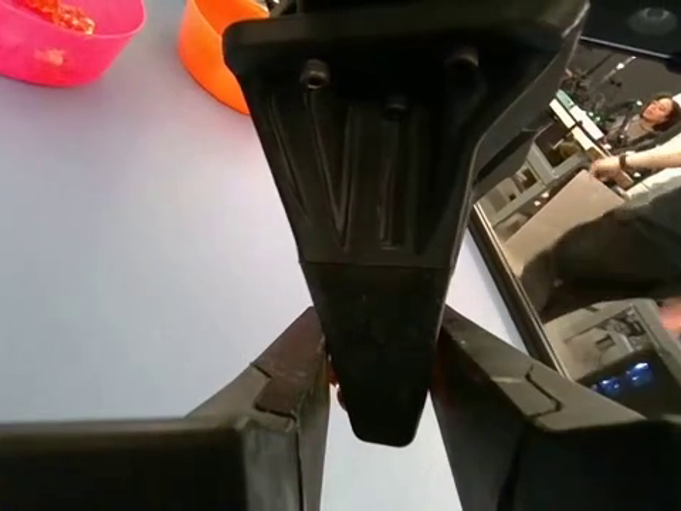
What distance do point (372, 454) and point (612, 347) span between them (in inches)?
92.20

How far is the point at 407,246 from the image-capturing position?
7.2 centimetres

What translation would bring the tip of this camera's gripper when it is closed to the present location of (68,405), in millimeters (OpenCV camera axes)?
(-108, 38, 58)

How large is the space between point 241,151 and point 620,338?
235.7 cm

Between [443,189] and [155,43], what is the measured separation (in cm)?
35.6

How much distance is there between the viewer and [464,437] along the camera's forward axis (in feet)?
0.26

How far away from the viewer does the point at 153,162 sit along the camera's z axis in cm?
27.2

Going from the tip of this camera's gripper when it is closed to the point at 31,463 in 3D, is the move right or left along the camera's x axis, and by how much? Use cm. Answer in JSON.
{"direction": "left", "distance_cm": 3.1}

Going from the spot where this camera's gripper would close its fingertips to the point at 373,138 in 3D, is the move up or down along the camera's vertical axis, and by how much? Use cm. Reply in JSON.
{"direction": "up", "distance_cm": 3.6}

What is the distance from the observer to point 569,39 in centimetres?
6.6

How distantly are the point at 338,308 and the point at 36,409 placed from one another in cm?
14.4

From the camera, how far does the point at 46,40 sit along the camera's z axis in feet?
0.74

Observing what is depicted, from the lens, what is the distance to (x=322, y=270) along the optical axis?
74 mm

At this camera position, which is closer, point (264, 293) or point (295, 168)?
point (295, 168)

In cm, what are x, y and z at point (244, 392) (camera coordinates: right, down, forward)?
(-1.4, 2.0, 6.6)

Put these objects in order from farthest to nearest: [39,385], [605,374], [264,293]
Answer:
[605,374]
[264,293]
[39,385]

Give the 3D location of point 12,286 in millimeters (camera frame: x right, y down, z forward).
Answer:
(-131, 12, 177)

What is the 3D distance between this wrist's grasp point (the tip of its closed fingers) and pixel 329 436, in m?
0.15

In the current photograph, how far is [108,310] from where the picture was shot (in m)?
0.20

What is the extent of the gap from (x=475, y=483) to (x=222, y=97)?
33.9 centimetres

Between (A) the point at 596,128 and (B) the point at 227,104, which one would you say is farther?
(A) the point at 596,128

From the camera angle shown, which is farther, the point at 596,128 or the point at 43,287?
the point at 596,128

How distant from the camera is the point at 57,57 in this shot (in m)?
0.24

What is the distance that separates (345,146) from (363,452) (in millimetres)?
220

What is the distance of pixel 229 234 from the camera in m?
0.28

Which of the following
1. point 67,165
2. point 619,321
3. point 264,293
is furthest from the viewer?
point 619,321

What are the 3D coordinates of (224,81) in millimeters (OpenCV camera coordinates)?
(-86, -130, 340)
